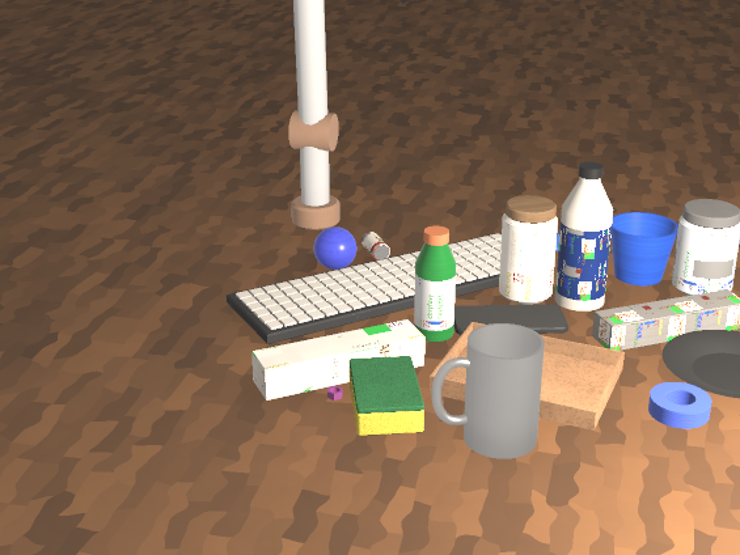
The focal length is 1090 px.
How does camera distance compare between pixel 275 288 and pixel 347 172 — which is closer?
pixel 275 288

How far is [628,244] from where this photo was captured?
4.738ft

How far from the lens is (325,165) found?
5.335 ft

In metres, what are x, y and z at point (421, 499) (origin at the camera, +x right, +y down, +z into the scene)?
(0.049, 0.212, 1.043)

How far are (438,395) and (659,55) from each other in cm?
181.6

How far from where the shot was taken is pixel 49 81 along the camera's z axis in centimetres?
243.3

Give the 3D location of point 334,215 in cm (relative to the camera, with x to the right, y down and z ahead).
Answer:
(-5.4, -9.4, 165.1)

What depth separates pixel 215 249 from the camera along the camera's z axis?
158.4 cm

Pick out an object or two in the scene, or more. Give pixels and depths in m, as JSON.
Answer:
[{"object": "bottle", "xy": [584, 242], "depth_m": 1.363}, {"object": "keyboard", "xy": [358, 291], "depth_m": 1.418}, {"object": "ball", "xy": [334, 248], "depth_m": 1.482}, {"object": "mug", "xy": [498, 390], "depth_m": 1.071}]

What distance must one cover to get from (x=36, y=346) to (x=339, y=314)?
0.371 metres

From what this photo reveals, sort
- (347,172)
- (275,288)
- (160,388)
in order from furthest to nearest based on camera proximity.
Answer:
(347,172), (275,288), (160,388)

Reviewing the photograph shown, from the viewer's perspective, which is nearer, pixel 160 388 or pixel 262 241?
pixel 160 388

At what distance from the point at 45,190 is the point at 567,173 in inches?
34.88

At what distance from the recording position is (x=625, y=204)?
1.746 m

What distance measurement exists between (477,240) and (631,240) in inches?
9.20

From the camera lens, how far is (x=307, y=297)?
140.4 centimetres

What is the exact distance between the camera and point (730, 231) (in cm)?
139.4

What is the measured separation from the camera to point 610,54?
2.672 m
